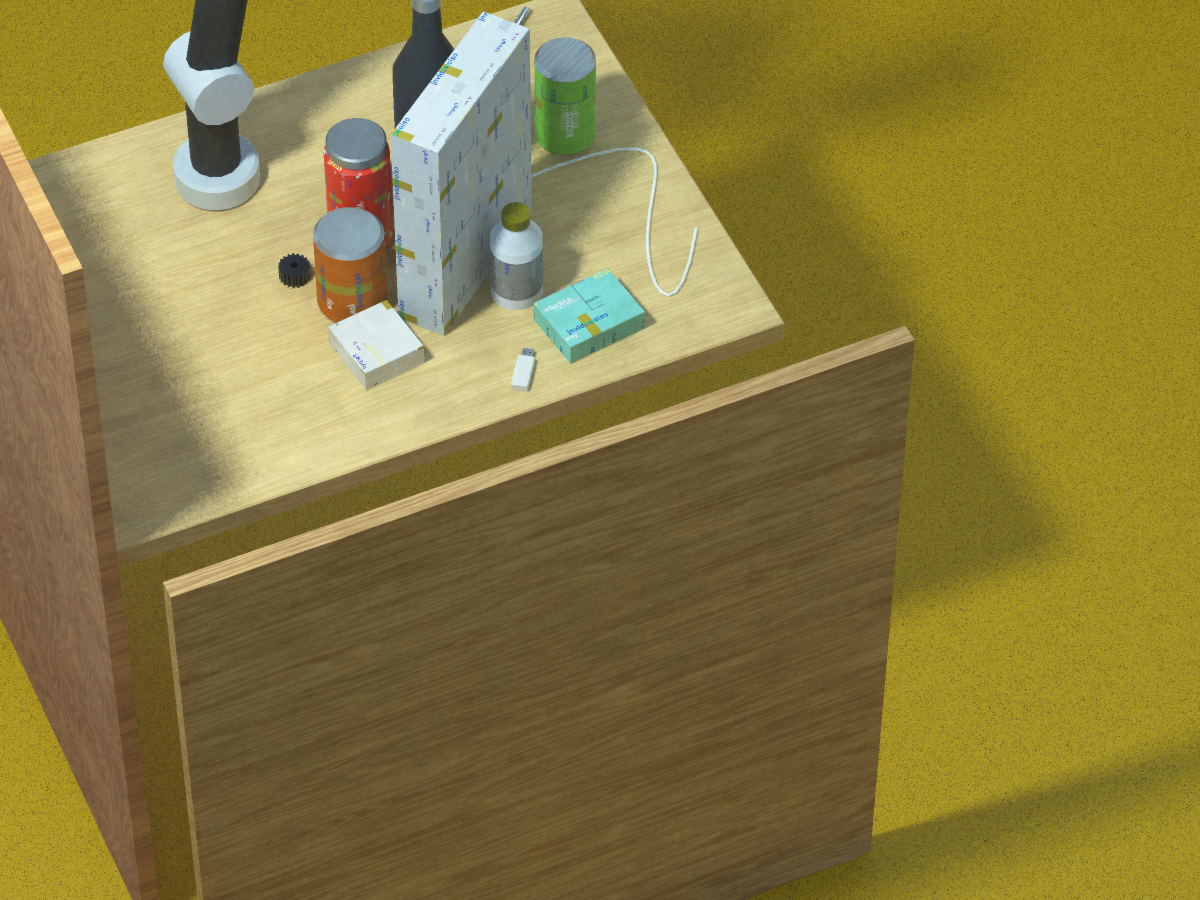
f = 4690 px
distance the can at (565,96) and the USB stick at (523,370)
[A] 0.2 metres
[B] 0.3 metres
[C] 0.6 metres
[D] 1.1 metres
B
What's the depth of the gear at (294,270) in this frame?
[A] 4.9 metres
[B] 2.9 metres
A
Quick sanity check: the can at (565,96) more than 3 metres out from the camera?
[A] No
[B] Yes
B
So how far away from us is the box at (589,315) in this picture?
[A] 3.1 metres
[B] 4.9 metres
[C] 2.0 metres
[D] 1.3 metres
B
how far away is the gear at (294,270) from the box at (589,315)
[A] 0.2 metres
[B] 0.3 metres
B
